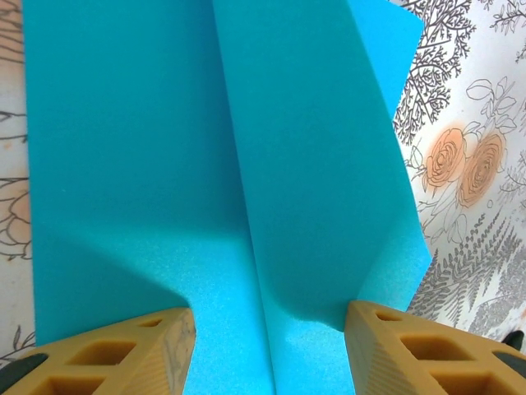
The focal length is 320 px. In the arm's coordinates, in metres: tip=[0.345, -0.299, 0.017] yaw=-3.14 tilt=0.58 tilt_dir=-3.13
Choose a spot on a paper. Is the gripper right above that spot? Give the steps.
Paper: pixel (246, 164)
Where the gripper would land: (254, 304)
Error right in the image ≈ 0.001 m
Error up in the image ≈ 0.044 m
Image right, in the arm's axes = (cos(yaw), sin(yaw)) = (cos(-3.14), sin(-3.14)) = (-1.000, -0.002)
Image up, in the arm's axes = (-sin(yaw), cos(yaw)) = (0.002, -1.000)
Move = error right × image right + error up × image up = 0.001 × (-1.000, -0.002) + 0.044 × (0.002, -1.000) = (-0.001, -0.044) m
Goal = tip + move = (0.345, -0.299) + (-0.001, -0.044) = (0.344, -0.343) m
Distance to move = √((-0.001)² + (-0.044)²) = 0.044 m
Lined up (within 0.02 m)? 0.044 ≥ 0.02, so no
